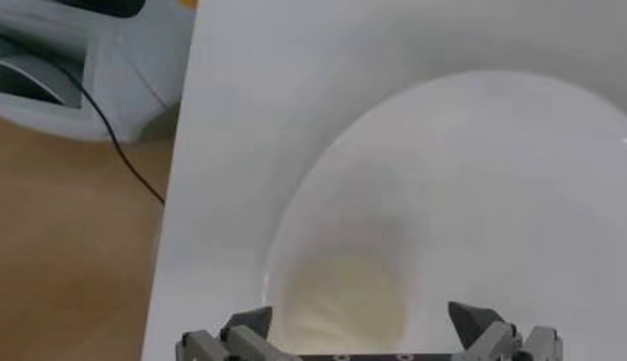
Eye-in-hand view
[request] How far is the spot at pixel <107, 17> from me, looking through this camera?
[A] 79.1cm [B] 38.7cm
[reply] A
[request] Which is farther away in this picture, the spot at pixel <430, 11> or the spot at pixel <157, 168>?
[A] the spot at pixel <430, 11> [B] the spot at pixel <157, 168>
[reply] B
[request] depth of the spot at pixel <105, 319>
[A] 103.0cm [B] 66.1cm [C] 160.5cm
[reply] A
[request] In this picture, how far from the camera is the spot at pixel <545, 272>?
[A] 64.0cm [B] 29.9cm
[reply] B
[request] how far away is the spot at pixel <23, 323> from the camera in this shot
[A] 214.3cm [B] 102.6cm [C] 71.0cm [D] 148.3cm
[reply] B
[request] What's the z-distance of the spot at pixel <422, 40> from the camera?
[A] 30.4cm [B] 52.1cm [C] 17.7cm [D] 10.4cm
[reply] A
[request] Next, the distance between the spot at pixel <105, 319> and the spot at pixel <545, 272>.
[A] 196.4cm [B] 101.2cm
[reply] B
